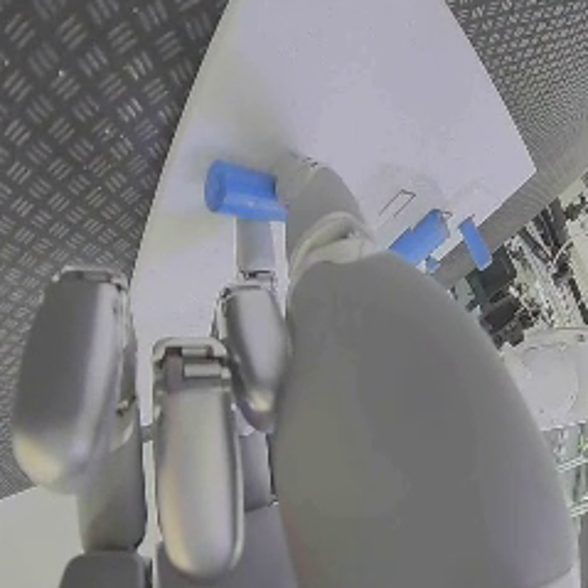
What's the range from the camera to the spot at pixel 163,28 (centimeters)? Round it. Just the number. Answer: 8
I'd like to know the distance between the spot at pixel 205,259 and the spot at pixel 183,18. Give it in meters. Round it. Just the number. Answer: 0.10
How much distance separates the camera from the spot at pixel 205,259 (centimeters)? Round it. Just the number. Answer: 16
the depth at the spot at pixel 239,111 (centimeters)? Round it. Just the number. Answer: 11
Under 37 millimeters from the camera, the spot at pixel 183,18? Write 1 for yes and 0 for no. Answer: 0
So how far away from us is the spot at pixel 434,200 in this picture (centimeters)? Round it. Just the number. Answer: 23
